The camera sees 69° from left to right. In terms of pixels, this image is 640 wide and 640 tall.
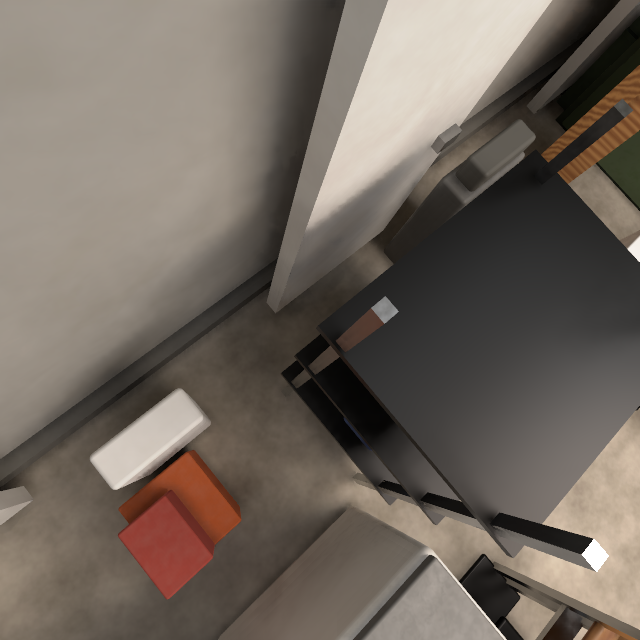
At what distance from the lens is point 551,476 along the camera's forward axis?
1.218 metres

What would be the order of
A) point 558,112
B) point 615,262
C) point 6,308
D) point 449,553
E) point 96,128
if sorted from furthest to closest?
point 558,112, point 449,553, point 615,262, point 6,308, point 96,128

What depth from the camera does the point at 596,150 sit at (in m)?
2.721

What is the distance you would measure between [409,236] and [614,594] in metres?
2.310

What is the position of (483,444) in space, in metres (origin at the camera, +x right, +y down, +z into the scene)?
(0.428, 0.326, 1.205)

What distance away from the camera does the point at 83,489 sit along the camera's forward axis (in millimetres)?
2224

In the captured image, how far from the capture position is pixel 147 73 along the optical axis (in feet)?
2.720

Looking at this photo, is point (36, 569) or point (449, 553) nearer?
point (36, 569)

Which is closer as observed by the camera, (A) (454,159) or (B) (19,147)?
(B) (19,147)

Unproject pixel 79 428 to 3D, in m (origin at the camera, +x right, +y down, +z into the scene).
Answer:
(-1.194, 0.539, 2.285)

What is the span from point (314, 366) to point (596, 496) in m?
2.189

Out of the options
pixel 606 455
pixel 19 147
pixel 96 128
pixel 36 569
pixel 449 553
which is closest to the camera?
pixel 19 147

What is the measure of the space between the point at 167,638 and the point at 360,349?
6.144 ft

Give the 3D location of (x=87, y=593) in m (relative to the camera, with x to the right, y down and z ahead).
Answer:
(-1.073, 1.263, 2.125)

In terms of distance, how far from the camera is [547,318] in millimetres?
1333

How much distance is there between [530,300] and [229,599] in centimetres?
196.8

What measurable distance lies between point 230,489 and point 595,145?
2831 mm

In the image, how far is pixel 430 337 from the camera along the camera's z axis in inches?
49.25

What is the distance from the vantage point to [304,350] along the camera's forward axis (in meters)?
1.639

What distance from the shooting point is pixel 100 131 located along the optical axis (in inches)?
34.09

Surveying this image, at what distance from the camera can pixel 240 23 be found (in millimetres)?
887

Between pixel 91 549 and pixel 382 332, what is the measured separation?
6.168 ft

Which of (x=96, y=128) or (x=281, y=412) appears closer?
(x=96, y=128)
